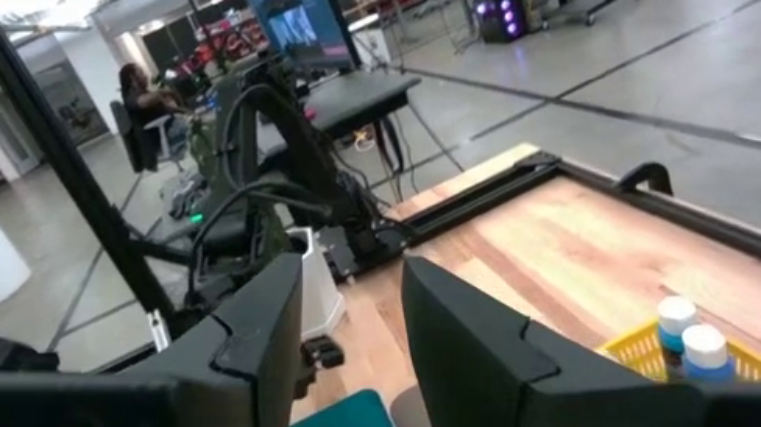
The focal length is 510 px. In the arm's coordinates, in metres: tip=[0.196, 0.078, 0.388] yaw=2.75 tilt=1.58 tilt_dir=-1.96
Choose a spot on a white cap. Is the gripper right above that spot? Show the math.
White cap: pixel (705, 346)
Going straight down, the gripper lands: below the picture
Gap right in the picture ≈ 0.191 m
Gap up in the picture ≈ 0.232 m
Picture right, in the arm's axes = (cos(yaw), sin(yaw)) = (cos(2.75), sin(2.75)) = (-0.924, 0.382)
Picture up, in the arm's axes = (-sin(yaw), cos(yaw)) = (-0.382, -0.924)
Move = gap right * picture right + gap up * picture up = 0.191 * (-0.924, 0.382) + 0.232 * (-0.382, -0.924) = (-0.265, -0.141) m
Goal = tip + move = (0.196, 0.078) + (-0.265, -0.141) = (-0.069, -0.063) m
Distance to move = sqrt((-0.265)^2 + (-0.141)^2) = 0.300 m
Lined up (within 0.02 m)? 0.300 >= 0.02, so no
